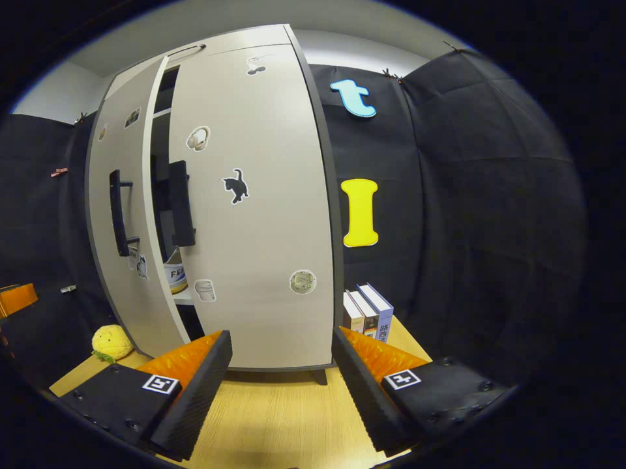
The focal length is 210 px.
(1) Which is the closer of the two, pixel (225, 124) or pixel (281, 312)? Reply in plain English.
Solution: Of the two, pixel (225, 124) and pixel (281, 312), the one nearest the camera is pixel (225, 124).
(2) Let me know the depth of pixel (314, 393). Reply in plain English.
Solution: Along the camera's viewing axis, pixel (314, 393) is 37.2 cm out.
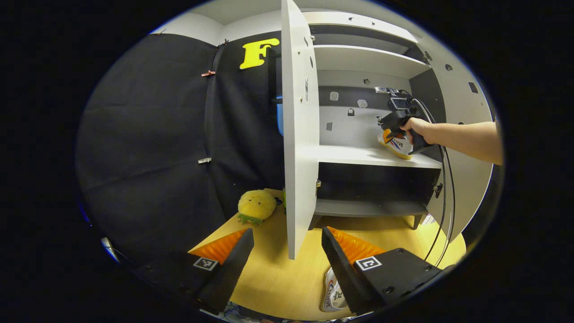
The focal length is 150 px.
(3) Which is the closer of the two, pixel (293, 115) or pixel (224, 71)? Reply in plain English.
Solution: Of the two, pixel (293, 115) and pixel (224, 71), the one nearest the camera is pixel (293, 115).
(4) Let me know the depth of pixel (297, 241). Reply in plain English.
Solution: Along the camera's viewing axis, pixel (297, 241) is 23.9 cm out.
